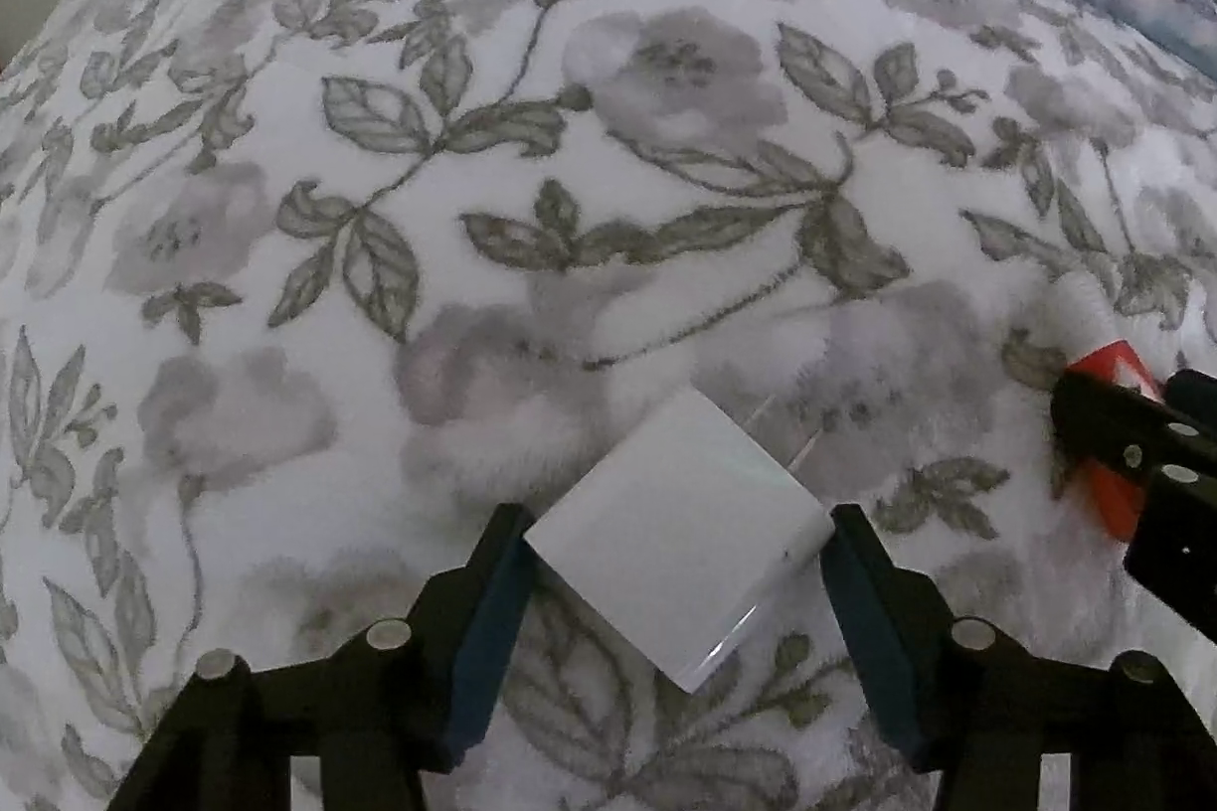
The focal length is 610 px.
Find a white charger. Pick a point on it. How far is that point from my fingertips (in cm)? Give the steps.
Where the fingertips would meet: pixel (672, 520), depth ~ 13.1 cm
White charger: pixel (678, 532), depth ~ 10.3 cm
Forward = object depth - fingertip depth = 10.3 - 13.1 = -2.8 cm
Right of the fingertips ~ 0.1 cm
Down from the fingertips ~ -0.5 cm
Straight-line distance = sqrt(forward**2 + right**2 + down**2) = sqrt((-2.8)**2 + 0.1**2 + (-0.5)**2) = 2.8 cm
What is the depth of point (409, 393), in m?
0.134
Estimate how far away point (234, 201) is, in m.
0.152
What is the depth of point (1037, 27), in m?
0.209
